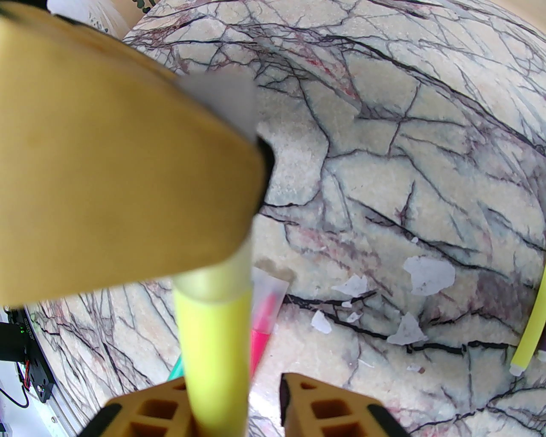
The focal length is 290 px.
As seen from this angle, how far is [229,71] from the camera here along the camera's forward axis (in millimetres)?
263

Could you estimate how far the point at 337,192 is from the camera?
18.4 cm

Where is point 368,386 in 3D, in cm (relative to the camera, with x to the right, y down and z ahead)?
(7.4, 10.0, 14.0)

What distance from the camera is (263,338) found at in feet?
0.563

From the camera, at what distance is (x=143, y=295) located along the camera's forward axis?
23.0 centimetres

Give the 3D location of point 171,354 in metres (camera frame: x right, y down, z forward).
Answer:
(-0.058, 0.105, 0.202)

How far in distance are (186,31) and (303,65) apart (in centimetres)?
21.9

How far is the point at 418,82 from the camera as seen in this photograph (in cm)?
17.6

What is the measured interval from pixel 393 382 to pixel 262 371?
86 millimetres

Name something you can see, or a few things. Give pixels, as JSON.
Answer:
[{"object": "cap", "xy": [215, 279]}]

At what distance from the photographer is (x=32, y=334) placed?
0.308 meters

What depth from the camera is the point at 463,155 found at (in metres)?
0.148

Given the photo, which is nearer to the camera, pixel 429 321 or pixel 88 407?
pixel 429 321

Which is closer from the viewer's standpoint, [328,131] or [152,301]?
[328,131]

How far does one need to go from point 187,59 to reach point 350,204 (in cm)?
26.6

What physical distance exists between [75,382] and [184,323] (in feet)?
1.059

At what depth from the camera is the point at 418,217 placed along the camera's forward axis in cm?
15.5
